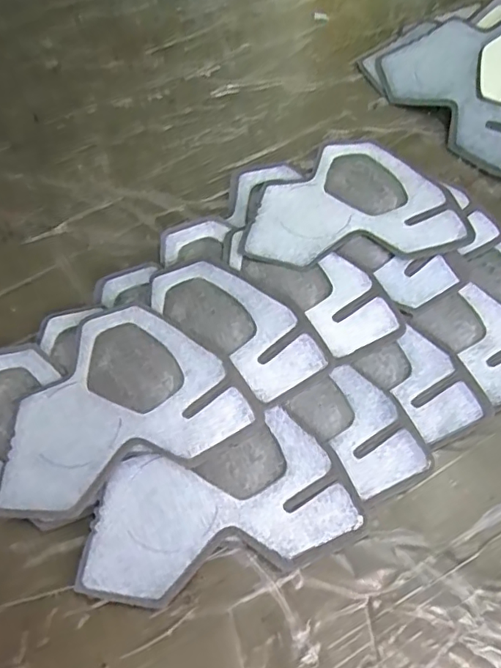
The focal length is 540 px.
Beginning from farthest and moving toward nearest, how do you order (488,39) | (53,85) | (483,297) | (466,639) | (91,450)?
(53,85) → (488,39) → (483,297) → (91,450) → (466,639)

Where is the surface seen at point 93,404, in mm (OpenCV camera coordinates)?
(-84, 38, 285)

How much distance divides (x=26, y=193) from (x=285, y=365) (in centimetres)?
22.1

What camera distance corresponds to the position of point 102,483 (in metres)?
0.269

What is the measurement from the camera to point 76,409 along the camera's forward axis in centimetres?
28.5

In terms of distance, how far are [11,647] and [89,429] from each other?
0.102m

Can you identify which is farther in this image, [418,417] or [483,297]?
[483,297]

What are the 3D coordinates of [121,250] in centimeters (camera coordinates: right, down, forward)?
(-8.3, -5.4, 34.7)

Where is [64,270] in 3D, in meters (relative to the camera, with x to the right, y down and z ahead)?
(-0.119, -0.040, 0.343)

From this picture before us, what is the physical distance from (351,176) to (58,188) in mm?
200

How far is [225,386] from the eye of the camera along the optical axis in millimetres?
285

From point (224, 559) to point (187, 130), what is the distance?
297 mm

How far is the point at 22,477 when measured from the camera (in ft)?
0.881

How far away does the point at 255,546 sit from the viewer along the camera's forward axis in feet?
0.842

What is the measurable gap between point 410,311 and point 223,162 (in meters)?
0.173

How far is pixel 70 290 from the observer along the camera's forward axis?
336 mm

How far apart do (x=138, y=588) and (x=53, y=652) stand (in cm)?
4.4

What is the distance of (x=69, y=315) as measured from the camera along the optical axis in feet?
1.045

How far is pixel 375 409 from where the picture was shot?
0.929 feet

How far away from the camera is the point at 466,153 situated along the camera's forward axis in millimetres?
372

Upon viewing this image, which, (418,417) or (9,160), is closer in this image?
(418,417)

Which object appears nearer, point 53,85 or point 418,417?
point 418,417

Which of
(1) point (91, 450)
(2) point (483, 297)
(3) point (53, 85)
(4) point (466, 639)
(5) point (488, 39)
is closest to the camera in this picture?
(4) point (466, 639)
